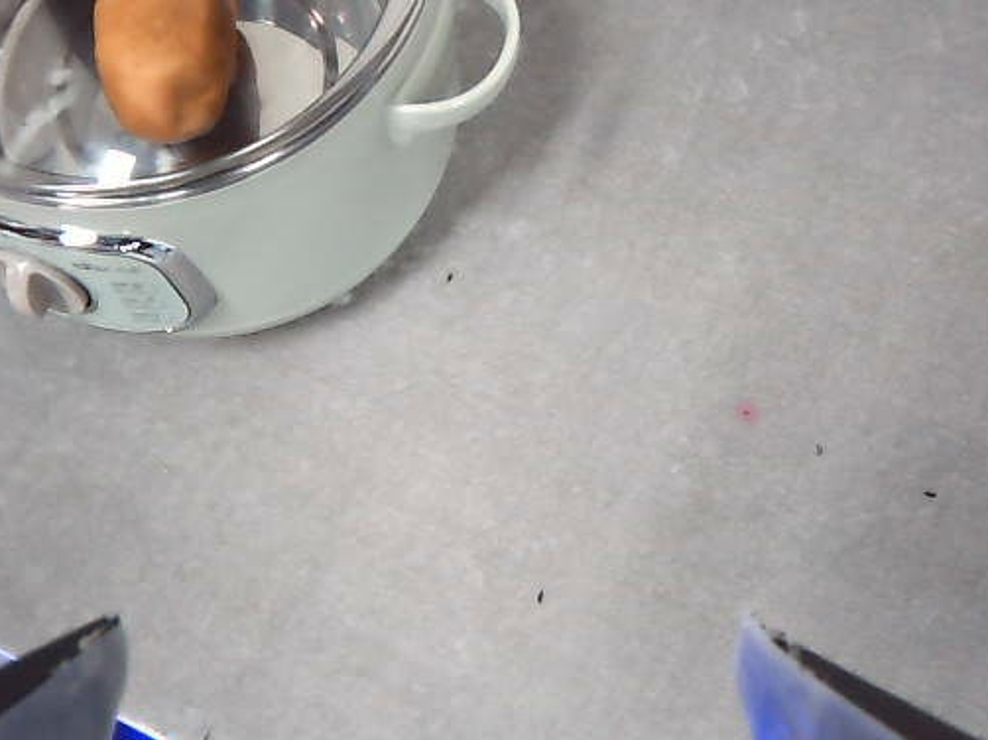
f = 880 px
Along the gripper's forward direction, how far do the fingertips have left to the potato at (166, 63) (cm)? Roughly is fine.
28 cm.

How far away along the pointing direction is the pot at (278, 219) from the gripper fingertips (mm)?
240 mm.

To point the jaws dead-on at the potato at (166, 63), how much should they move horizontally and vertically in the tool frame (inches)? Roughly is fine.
4 in to the left, 4 in up.

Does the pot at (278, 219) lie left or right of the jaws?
Left.

